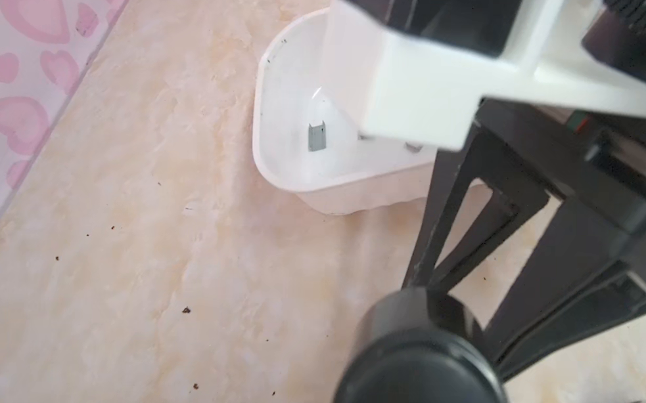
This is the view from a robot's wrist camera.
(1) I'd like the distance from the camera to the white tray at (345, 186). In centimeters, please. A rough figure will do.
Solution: 30cm
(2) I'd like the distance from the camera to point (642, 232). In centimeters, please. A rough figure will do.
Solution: 10cm
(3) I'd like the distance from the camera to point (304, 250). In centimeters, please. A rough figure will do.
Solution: 36cm
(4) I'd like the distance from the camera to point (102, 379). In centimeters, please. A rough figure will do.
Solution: 38cm
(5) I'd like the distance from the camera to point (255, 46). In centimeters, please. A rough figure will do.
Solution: 49cm
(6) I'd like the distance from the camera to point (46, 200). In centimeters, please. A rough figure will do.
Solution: 50cm
